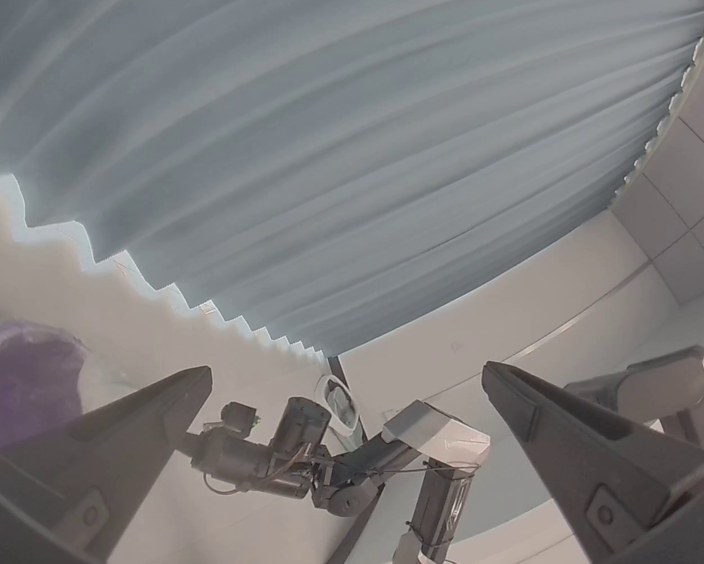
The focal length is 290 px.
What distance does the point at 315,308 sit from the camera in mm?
1377

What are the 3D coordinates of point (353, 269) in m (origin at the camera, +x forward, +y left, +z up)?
(1.184, -0.007, 0.050)

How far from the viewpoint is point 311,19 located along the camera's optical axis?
342 mm

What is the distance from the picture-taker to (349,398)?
214.6 centimetres

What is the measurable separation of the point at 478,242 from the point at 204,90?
51.84 inches

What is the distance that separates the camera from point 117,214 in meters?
0.59

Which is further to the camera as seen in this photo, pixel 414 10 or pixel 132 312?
pixel 132 312

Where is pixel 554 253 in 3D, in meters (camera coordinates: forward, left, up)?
(2.055, -1.626, 0.175)

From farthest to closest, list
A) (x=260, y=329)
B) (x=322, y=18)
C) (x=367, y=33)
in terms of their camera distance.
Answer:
(x=260, y=329)
(x=367, y=33)
(x=322, y=18)

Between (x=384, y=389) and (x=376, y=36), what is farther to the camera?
(x=384, y=389)

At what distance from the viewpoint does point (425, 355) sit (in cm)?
219.6

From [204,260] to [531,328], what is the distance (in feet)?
7.16

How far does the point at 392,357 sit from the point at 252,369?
49.52 inches

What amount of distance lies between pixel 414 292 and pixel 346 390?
0.97 m

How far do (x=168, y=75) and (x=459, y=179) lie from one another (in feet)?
2.74

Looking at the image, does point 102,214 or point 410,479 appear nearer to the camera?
point 102,214

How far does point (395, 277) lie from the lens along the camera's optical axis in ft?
4.45

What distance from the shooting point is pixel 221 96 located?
0.39m

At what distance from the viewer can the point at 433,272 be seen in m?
1.50

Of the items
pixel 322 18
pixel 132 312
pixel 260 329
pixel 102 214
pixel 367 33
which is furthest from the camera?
pixel 260 329

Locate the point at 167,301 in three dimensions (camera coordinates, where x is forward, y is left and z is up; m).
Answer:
(0.901, 0.630, -0.087)

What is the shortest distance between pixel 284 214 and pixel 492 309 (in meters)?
1.90

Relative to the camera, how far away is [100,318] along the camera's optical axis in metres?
0.61
